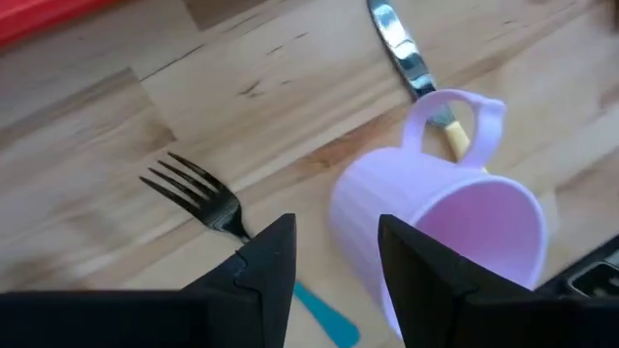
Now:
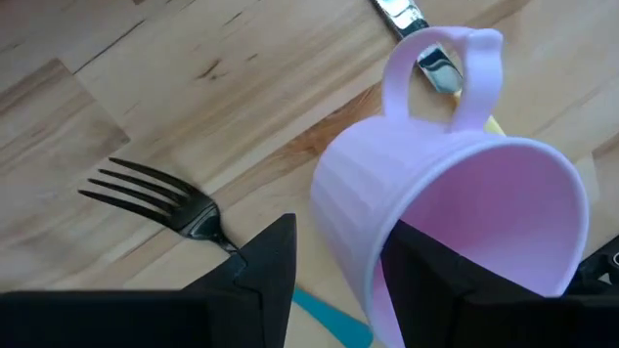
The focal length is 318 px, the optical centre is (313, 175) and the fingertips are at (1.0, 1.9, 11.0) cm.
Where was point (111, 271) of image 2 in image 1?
[142, 252]
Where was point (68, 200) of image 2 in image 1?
[115, 186]
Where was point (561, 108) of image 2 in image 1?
[530, 150]
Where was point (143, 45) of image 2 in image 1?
[199, 64]
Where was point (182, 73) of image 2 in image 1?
[227, 89]
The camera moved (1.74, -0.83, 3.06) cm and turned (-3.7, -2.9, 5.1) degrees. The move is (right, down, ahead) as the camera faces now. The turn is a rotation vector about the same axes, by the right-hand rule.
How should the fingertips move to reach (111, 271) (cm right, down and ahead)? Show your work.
In image 1: (142, 252)
Lens distortion: small
Without the rotation = (142, 252) rotated by (3.7, 2.9, -5.1) degrees = (171, 243)
Disparity in x = 171 - 111 = 60 px
Pixels from centre = 171 - 313 = -142 px
Depth = (focal length * move right - pixels from centre * move ahead) / disparity = (318 * 1.74 - (-142) * 3.06) / 60 = (553.32 - (-434.52)) / 60 = 987.84 / 60 = 16.5 cm
Right of the camera = (x - centre x) * depth / focal length = (111 - 313) * 16.5 / 318 = -10.5 cm
Down from the camera = (y - centre y) * depth / focal length = (271 - 175) * 16.5 / 318 = 5.0 cm
From the fingertips = (right, down, depth) - fingertips = (-10.5, 5.0, 16.5) - (1.0, 1.9, 11.0) = (-11.5, 3.1, 5.5) cm
Between the fingers? no
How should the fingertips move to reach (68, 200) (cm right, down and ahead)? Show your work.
In image 1: (115, 186)
Lens distortion: small
Without the rotation = (115, 186) rotated by (3.7, 2.9, -5.1) degrees = (138, 182)
Disparity in x = 138 - 68 = 70 px
Pixels from centre = 138 - 313 = -175 px
Depth = (focal length * move right - pixels from centre * move ahead) / disparity = (318 * 1.74 - (-175) * 3.06) / 70 = (553.32 - (-535.5)) / 70 = 1088.82 / 70 = 15.6 cm
Right of the camera: about -12.2 cm
Down from the camera: about 1.3 cm
From the fingertips = (right, down, depth) - fingertips = (-12.2, 1.3, 15.6) - (1.0, 1.9, 11.0) = (-13.2, -0.6, 4.6) cm
Between the fingers? no
